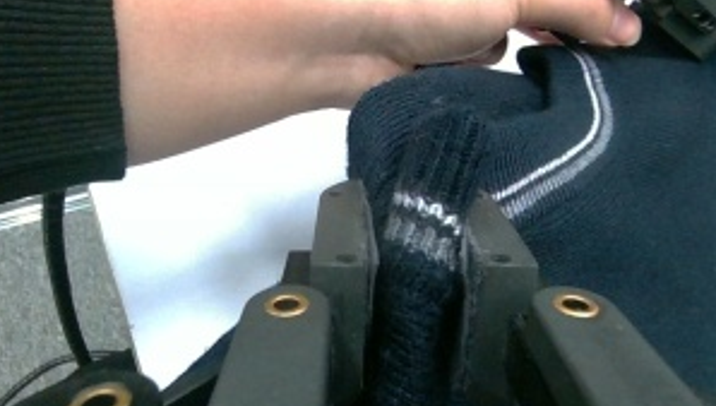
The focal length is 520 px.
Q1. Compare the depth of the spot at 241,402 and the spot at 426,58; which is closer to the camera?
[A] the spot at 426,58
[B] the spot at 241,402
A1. B

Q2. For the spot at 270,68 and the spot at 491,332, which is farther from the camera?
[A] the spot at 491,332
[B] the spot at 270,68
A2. B

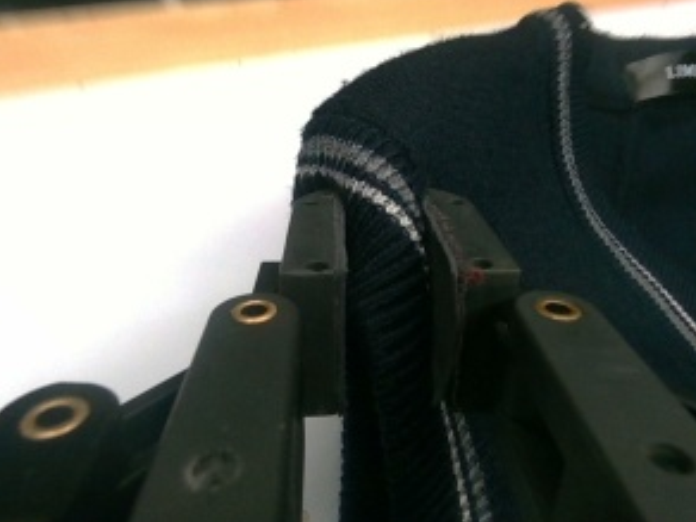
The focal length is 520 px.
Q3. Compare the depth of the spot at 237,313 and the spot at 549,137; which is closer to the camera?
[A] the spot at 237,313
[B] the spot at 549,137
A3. A

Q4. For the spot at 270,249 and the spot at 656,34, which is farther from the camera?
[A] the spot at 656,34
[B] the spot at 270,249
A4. A

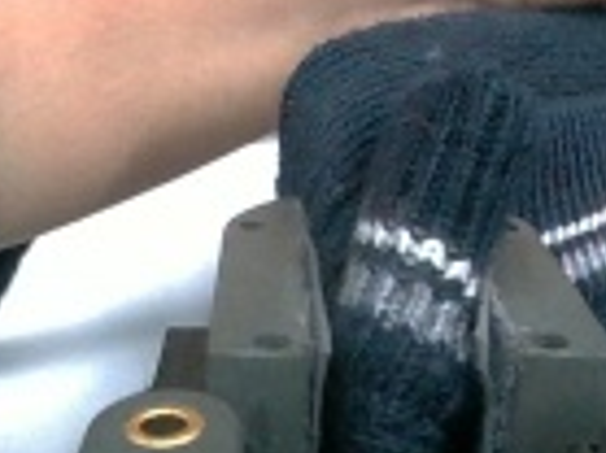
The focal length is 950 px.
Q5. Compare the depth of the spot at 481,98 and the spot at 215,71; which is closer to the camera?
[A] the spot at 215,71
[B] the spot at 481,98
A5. B

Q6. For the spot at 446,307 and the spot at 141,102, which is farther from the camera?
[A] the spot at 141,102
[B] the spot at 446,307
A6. A

